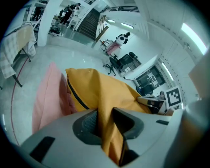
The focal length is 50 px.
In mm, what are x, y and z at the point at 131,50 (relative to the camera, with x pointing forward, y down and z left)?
(2380, -1971, -1493)

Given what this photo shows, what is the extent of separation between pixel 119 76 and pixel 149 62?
2004 mm

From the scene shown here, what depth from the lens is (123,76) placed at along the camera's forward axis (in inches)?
103.89

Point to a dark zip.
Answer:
[77, 96]

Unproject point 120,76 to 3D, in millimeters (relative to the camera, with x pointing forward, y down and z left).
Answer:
(2604, -425, -819)

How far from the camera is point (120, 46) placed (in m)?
2.761

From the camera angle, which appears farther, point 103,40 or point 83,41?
point 103,40

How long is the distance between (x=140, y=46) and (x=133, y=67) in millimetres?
1285

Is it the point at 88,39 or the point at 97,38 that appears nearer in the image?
the point at 88,39

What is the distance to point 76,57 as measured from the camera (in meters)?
1.171

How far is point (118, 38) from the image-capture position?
1.681 m

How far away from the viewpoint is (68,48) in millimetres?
1124

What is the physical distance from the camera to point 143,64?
6.870 ft

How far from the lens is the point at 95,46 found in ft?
6.233

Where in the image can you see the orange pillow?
[98,88]

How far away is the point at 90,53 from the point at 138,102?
203.5 cm

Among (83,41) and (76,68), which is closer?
(76,68)

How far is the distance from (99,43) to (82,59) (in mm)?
2438

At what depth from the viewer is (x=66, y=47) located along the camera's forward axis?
3.476 ft
